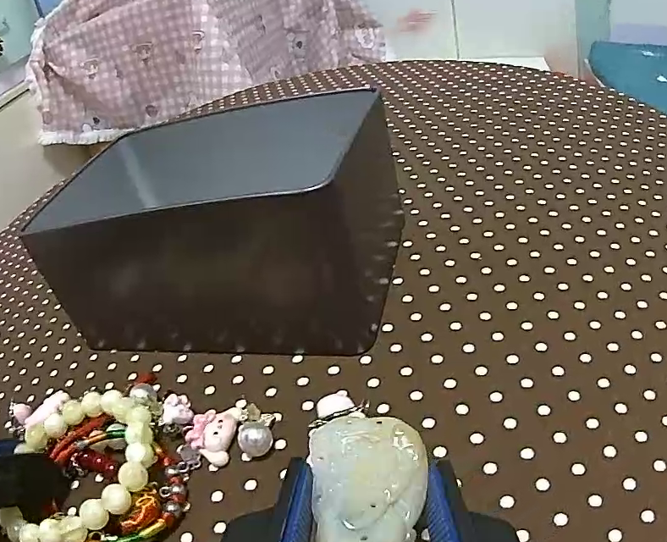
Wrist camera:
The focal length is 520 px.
Input: If you measured straight from the spot at (332, 6) to the spot at (383, 125) with a ruler, what would you get (metres)? Digits only.
Output: 1.194
Input: How far away from the viewer does the spot at (57, 98) sit (metres)? Digits only.
Output: 1.036
Input: State how much farther from the camera the spot at (383, 125) is than the spot at (546, 318). [metres] Digits only.
Output: 0.036
Input: Could you work out the distance between the spot at (546, 318) and the spot at (438, 147) (metres)? Digits only.
Output: 0.162
